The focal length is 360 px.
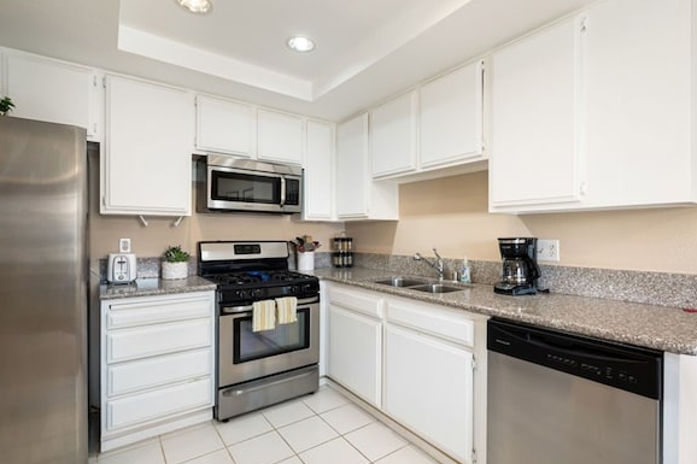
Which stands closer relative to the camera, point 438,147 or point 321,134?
point 438,147

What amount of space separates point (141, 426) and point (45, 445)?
52 cm

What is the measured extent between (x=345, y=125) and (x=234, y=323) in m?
1.90

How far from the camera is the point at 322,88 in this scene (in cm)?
266

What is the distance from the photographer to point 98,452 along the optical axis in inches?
80.6

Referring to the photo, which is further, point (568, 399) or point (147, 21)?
point (147, 21)

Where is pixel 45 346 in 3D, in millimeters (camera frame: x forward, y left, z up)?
(1666, 1381, -523)

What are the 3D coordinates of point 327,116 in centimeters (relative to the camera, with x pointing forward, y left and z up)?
(316, 18, 102)

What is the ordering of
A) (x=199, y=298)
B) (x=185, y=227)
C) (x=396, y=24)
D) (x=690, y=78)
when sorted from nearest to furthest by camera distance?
(x=690, y=78) → (x=396, y=24) → (x=199, y=298) → (x=185, y=227)

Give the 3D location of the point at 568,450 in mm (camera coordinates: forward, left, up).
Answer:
(1342, -847, -839)

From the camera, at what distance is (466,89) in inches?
82.7

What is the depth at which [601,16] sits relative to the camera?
1.53 m

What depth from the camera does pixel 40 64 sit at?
6.93ft

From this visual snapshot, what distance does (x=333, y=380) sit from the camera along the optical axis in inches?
110

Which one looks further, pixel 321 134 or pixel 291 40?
pixel 321 134

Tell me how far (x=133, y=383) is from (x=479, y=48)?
9.01ft

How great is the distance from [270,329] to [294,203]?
109cm

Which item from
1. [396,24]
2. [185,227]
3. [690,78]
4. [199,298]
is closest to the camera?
[690,78]

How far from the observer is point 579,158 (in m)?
1.62

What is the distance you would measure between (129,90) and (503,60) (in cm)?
229

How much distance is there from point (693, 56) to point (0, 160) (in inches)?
111

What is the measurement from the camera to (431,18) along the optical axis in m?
1.80

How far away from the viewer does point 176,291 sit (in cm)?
223
